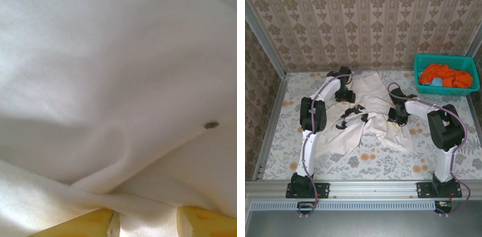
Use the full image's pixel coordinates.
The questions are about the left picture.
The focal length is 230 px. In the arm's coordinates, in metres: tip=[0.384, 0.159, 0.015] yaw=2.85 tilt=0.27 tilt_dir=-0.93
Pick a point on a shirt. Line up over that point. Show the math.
Shirt: at (103, 73)
Where the gripper would land: (150, 216)
Error right in the picture ≈ -0.016 m
Error up in the picture ≈ 0.056 m
Picture right, in the arm's axes = (cos(yaw), sin(yaw)) = (cos(2.85), sin(2.85)) = (-0.958, 0.287)
Picture up, in the arm's axes = (-sin(yaw), cos(yaw)) = (-0.287, -0.958)
Move = error right × picture right + error up × picture up = -0.016 × (-0.958, 0.287) + 0.056 × (-0.287, -0.958) = (-0.001, -0.058) m
New position = tip + move = (0.384, 0.159) + (-0.001, -0.058) = (0.383, 0.101) m
Length of the move = √((-0.001)² + (-0.058)²) = 0.058 m
Lined up to begin with (within 0.02 m)? 0.058 ≥ 0.02, so no
